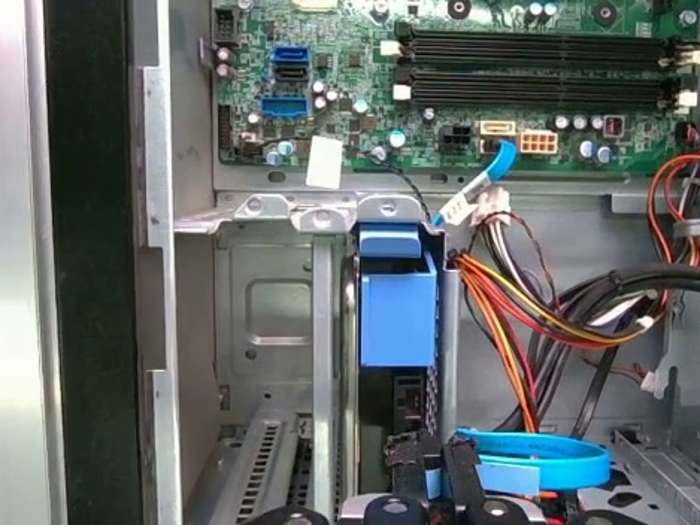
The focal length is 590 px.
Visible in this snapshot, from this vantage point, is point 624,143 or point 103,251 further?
point 624,143

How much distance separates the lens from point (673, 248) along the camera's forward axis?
29.4 cm

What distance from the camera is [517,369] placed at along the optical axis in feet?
0.833

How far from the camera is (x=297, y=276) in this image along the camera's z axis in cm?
32.2

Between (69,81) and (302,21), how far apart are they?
17.4 cm

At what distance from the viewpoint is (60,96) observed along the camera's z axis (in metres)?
0.142

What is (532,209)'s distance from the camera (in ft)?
1.028

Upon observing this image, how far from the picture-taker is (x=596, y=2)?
0.289 metres

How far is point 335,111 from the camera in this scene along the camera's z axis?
0.296m

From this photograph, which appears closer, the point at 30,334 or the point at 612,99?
the point at 612,99

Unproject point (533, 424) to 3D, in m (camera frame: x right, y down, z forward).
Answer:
(0.081, 0.072, 0.259)

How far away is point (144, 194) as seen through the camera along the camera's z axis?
0.495 feet

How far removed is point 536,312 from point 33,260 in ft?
0.859

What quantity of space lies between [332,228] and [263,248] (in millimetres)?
164

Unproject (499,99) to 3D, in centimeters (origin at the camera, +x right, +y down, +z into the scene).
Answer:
(7.6, -8.3, 29.2)

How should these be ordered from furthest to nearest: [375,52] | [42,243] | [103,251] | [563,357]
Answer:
[42,243] → [375,52] → [563,357] → [103,251]

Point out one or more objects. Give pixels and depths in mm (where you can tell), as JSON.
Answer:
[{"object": "green motherboard", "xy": [505, 72], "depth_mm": 292}, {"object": "flat blue data cable", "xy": [535, 457]}, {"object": "disk", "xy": [397, 312], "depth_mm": 166}]
